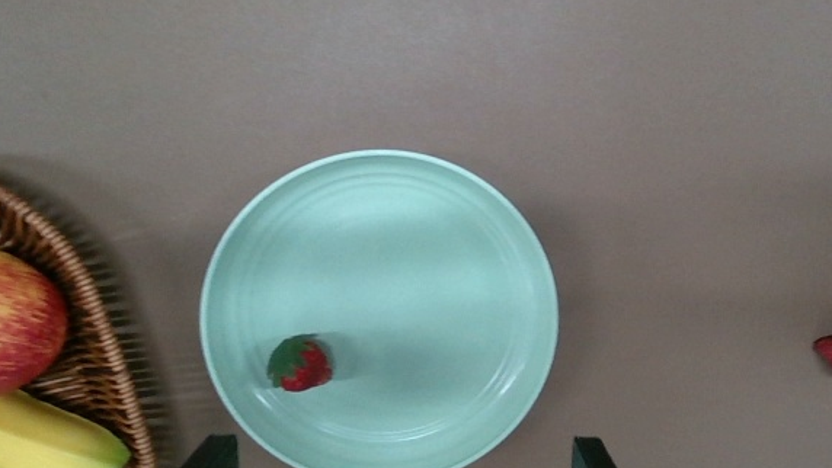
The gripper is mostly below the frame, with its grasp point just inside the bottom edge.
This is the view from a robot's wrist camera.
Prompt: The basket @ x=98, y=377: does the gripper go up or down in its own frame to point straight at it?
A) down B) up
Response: A)

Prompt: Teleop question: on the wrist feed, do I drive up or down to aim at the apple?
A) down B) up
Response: B)

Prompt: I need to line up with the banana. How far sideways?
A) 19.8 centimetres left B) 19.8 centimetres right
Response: A)

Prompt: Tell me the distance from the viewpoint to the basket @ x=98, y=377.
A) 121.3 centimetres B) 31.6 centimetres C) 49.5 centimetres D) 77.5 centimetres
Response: B)

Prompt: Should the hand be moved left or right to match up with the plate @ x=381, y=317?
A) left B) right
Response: A)

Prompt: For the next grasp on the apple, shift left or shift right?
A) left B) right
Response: A)

